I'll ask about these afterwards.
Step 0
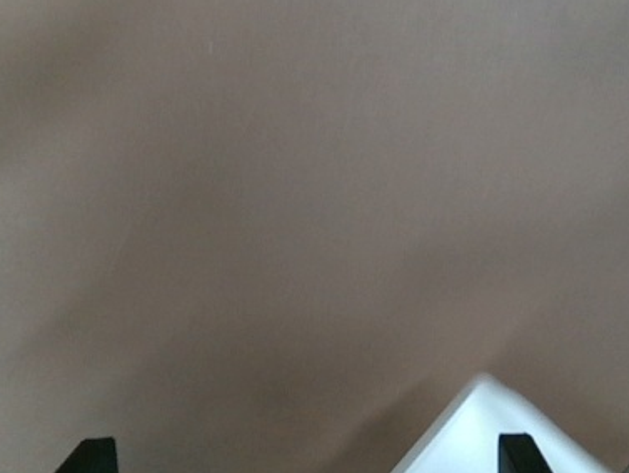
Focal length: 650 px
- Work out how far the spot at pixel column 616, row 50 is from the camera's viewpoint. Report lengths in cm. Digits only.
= 27.6
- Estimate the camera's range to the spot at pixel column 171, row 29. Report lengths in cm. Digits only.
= 29.2
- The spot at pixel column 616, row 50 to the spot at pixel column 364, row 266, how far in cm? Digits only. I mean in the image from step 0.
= 14.9
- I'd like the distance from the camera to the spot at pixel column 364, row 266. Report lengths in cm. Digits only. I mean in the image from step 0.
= 29.7
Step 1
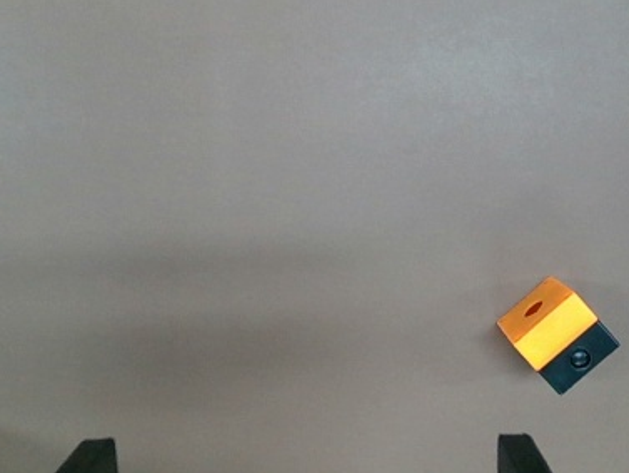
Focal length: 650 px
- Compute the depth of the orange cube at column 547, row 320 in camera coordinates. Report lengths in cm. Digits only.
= 55.9
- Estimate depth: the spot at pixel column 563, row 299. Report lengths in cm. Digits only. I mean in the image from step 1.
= 56.1
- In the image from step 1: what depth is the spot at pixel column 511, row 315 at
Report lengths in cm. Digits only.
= 62.3
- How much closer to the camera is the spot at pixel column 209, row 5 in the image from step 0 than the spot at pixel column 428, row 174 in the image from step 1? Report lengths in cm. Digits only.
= 33.0
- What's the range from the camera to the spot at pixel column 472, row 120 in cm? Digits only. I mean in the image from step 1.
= 60.9
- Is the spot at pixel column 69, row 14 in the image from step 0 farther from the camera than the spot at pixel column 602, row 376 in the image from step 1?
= no
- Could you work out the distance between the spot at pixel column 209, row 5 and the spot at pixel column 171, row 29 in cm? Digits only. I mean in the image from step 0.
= 2.0
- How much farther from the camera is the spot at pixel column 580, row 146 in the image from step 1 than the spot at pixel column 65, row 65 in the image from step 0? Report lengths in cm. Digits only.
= 30.7
